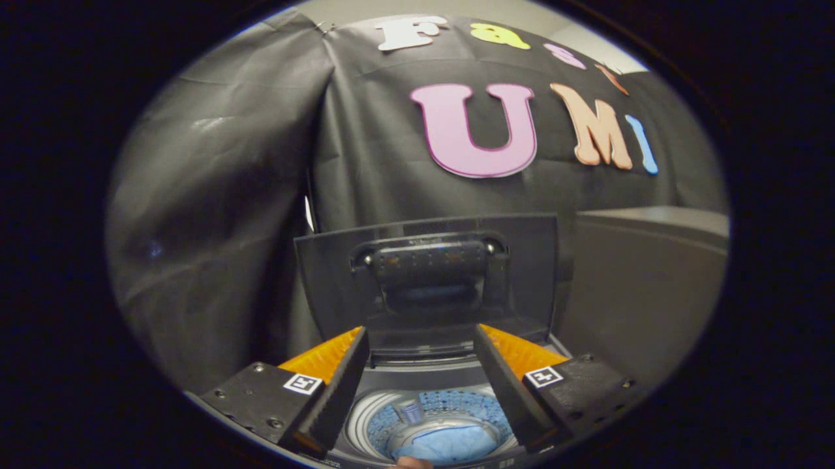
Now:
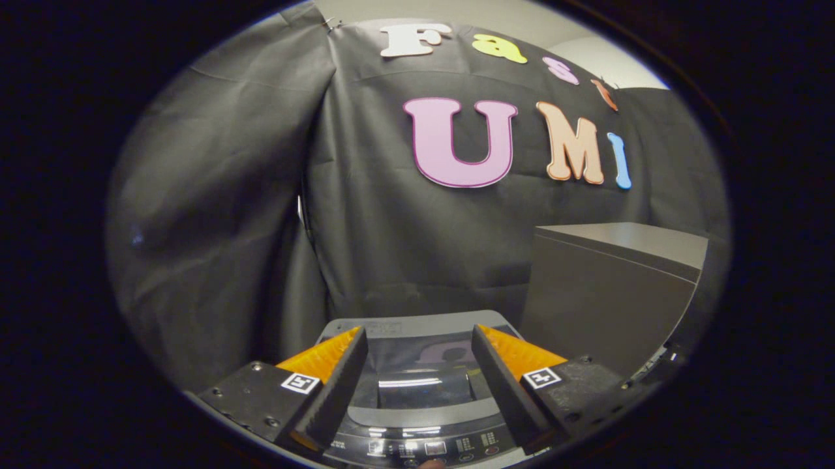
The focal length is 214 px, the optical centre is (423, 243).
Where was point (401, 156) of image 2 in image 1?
[414, 148]
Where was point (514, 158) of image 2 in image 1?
[538, 142]
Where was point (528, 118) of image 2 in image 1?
[545, 100]
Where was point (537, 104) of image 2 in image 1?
[552, 86]
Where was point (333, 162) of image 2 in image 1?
[339, 158]
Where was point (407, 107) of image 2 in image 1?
[414, 95]
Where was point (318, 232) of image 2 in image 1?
[326, 234]
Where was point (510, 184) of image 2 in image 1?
[537, 172]
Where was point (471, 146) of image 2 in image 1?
[490, 131]
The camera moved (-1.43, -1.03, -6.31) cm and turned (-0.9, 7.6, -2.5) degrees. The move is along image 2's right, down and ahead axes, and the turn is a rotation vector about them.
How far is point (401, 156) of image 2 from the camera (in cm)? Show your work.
Match in image 1: (414, 148)
Lens distortion: too large to triangulate
Depth by eye ≈ 49.7 cm
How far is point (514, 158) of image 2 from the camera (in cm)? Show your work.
Match in image 1: (538, 142)
Lens distortion: too large to triangulate
Depth by eye ≈ 50.2 cm
